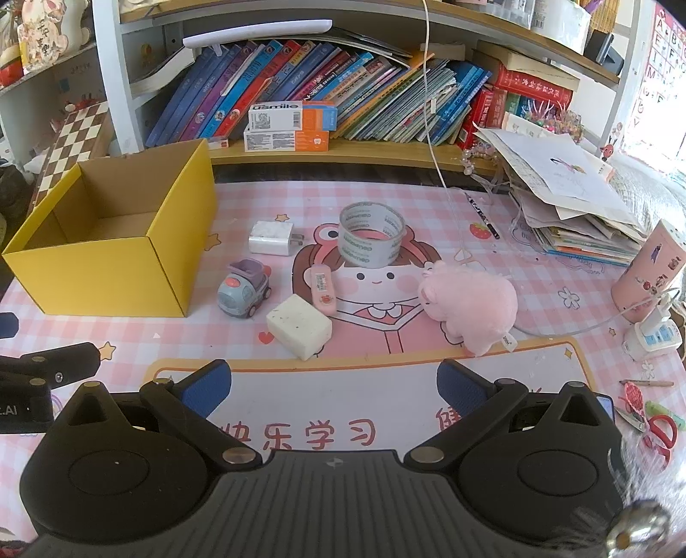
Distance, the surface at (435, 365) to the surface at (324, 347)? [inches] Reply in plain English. The surface at (324, 347) lies at a distance from the surface at (435, 365) of about 4.5 in.
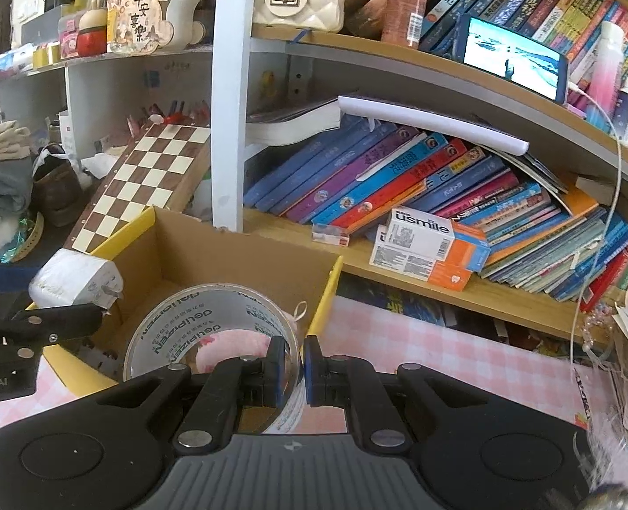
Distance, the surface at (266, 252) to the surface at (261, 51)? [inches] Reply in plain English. The surface at (261, 51) lies at a distance from the surface at (266, 252) of about 9.9 in.
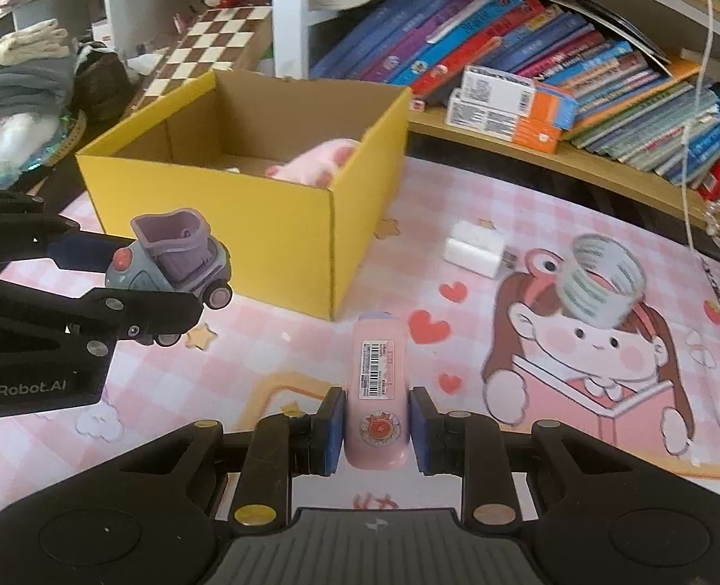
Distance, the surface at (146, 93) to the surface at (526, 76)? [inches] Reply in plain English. The surface at (526, 76) lies at a distance from the surface at (146, 93) of about 20.1 in.
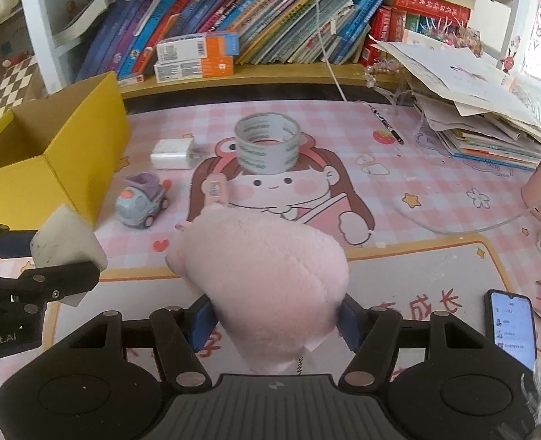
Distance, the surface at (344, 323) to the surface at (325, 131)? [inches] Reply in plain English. The surface at (325, 131) lies at a distance from the surface at (344, 323) of about 14.2 in.
